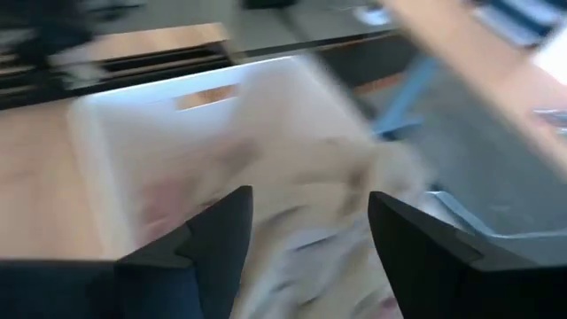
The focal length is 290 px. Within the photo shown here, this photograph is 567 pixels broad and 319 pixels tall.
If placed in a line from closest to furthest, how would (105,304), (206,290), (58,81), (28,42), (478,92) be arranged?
1. (105,304)
2. (206,290)
3. (28,42)
4. (58,81)
5. (478,92)

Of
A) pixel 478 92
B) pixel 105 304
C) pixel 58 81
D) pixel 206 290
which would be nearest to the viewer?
pixel 105 304

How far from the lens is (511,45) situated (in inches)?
39.77

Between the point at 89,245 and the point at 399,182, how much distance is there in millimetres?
447

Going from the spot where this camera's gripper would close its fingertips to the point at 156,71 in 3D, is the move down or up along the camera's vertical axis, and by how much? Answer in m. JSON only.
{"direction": "up", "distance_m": 0.213}

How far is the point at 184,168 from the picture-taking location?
0.498m

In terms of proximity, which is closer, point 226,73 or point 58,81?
point 226,73

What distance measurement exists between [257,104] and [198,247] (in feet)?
1.322

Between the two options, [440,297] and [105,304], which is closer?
[105,304]

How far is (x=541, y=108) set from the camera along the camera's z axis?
33.04 inches

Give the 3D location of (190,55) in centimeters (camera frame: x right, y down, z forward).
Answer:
(-21.8, -24.7, 67.3)

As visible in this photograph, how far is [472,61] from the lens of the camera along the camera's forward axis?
89.1 cm

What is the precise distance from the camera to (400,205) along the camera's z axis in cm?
9.0

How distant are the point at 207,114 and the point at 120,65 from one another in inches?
13.12

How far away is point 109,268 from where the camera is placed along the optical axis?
35mm

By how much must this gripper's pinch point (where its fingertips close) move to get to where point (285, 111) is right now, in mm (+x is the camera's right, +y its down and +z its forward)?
(-7, -101, 373)

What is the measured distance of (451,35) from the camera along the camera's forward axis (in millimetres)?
954

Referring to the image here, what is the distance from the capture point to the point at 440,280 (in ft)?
0.213

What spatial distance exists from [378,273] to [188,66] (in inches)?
22.61

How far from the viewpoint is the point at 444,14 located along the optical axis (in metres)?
1.028

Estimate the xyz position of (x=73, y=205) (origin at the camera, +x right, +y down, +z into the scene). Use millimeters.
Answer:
(-333, 70, 450)

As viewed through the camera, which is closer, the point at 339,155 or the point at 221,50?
the point at 339,155

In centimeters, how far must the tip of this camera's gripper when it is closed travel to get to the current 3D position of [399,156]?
29.2

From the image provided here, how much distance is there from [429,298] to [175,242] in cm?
6.2

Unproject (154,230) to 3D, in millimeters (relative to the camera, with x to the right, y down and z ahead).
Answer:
(-200, 109, 443)

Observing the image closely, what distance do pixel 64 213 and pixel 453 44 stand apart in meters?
1.109

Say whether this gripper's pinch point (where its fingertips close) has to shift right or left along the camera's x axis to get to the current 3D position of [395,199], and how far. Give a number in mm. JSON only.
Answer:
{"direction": "right", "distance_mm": 26}
